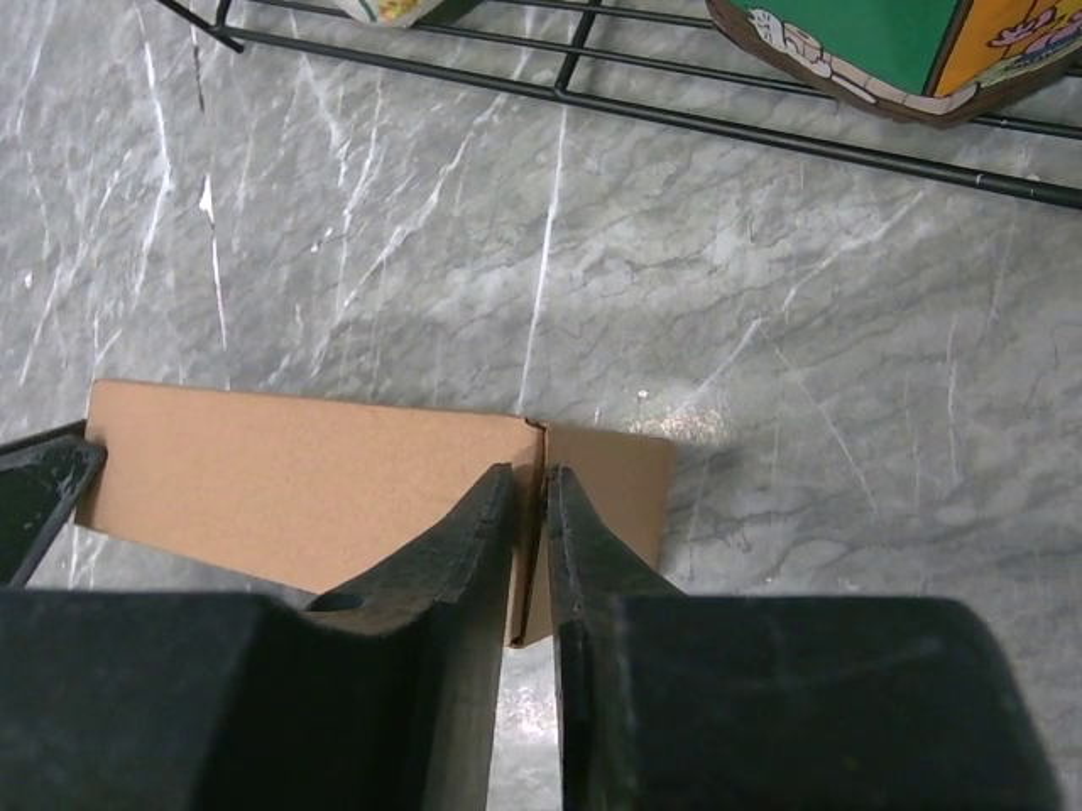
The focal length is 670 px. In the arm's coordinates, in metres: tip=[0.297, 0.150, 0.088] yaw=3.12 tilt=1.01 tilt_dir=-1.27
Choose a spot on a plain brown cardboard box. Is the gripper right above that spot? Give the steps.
Plain brown cardboard box: pixel (295, 490)
Where the gripper would land: (605, 476)
Error right in the image ≈ -0.072 m
Error up in the image ≈ -0.005 m
Image right, in the arm's axes = (cos(yaw), sin(yaw)) = (cos(3.12), sin(3.12)) = (-1.000, 0.022)
Image up, in the arm's axes = (-sin(yaw), cos(yaw)) = (-0.022, -1.000)
Move = error right * image right + error up * image up = -0.072 * (-1.000, 0.022) + (-0.005) * (-0.022, -1.000) = (0.072, 0.003) m
New position = tip + move = (0.297, 0.150) + (0.072, 0.003) = (0.369, 0.153) m
Length of the move = sqrt(0.072^2 + 0.003^2) = 0.072 m
Lined up (within 0.02 m)? 0.072 >= 0.02, so no
